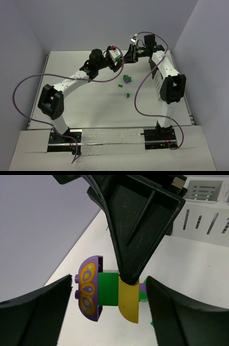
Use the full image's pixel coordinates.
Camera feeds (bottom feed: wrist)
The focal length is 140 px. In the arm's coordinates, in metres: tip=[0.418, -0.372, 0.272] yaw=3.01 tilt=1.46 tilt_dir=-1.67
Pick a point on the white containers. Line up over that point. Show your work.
White containers: at (204, 217)
Spot straight below the gripper: (108, 277)
Error right in the image ≈ 0.190 m
Error up in the image ≈ 0.215 m
Image right, in the arm's axes = (cos(yaw), sin(yaw)) = (cos(3.01), sin(3.01)) = (-0.991, 0.131)
Image up, in the arm's axes = (-sin(yaw), cos(yaw)) = (-0.131, -0.991)
Move = error right × image right + error up × image up = 0.190 × (-0.991, 0.131) + 0.215 × (-0.131, -0.991) = (-0.216, -0.188) m
Goal = tip + move = (0.418, -0.372) + (-0.216, -0.188) = (0.202, -0.560) m
Distance to move = √((-0.216)² + (-0.188)²) = 0.286 m
Already lined up (within 0.02 m)? 0.286 ≥ 0.02, so no
